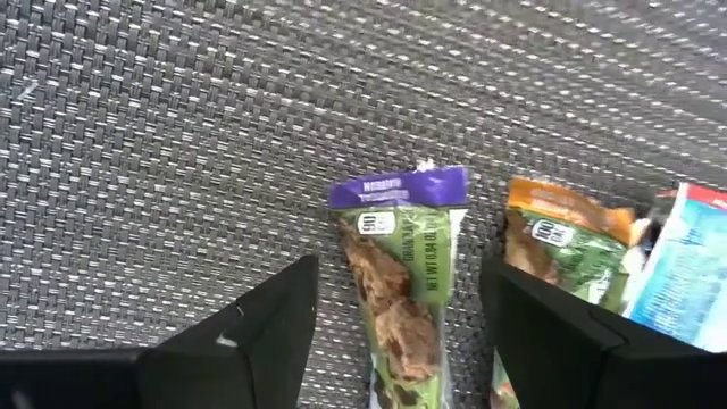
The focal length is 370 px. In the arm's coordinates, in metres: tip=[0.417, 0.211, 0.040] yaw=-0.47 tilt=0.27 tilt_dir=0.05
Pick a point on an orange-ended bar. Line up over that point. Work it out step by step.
Orange-ended bar: pixel (562, 228)
Where the gripper would land: (400, 272)
Error right in the image ≈ 0.053 m
Error up in the image ≈ 0.010 m
Image right, in the arm's axes = (cos(yaw), sin(yaw)) = (cos(-0.47), sin(-0.47)) = (0.892, -0.453)
Image up, in the arm's axes = (-sin(yaw), cos(yaw)) = (0.453, 0.892)
Move = error right × image right + error up × image up = 0.053 × (0.892, -0.453) + 0.010 × (0.453, 0.892) = (0.052, -0.015) m
Goal = tip + move = (0.417, 0.211) + (0.052, -0.015) = (0.469, 0.196) m
Length of the move = √(0.052² + (-0.015)²) = 0.054 m
Lined up to begin with (within 0.02 m)? 0.054 ≥ 0.02, so no
